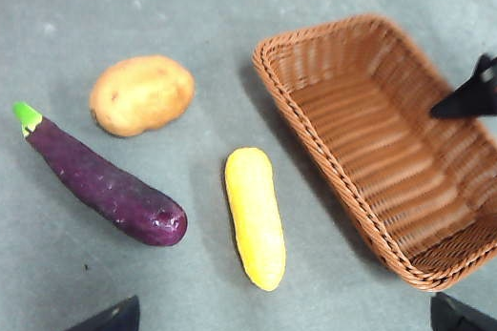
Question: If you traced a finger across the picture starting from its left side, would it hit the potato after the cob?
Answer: No.

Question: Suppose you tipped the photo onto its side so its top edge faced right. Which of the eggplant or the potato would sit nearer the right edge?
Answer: The potato.

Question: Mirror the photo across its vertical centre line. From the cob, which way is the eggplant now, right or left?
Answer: Right.

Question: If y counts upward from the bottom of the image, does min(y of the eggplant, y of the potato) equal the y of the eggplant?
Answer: Yes.

